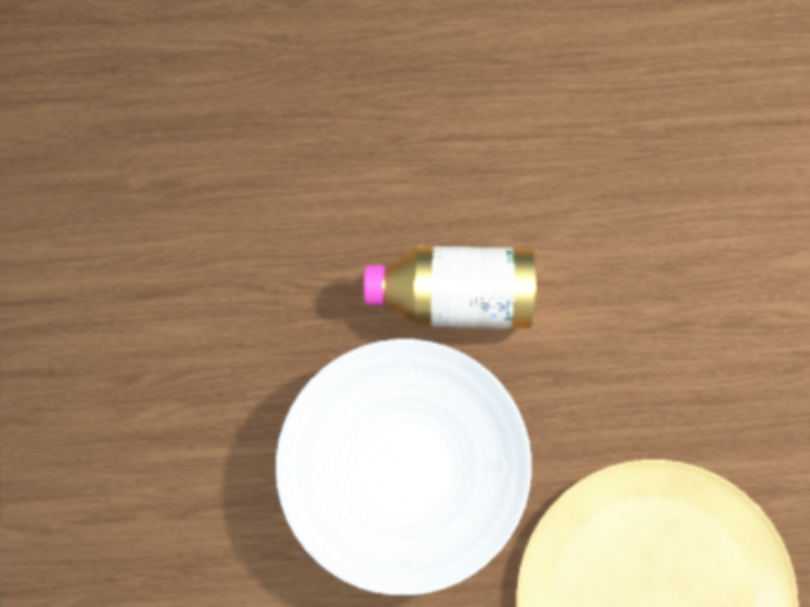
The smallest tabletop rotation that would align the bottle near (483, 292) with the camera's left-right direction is 2 deg.
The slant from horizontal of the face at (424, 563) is 40 deg.
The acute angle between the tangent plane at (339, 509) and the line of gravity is 53 deg.
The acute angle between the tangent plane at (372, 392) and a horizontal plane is 37 deg.
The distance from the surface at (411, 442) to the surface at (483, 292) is 13 cm.
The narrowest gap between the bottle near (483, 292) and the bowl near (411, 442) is 2 cm.
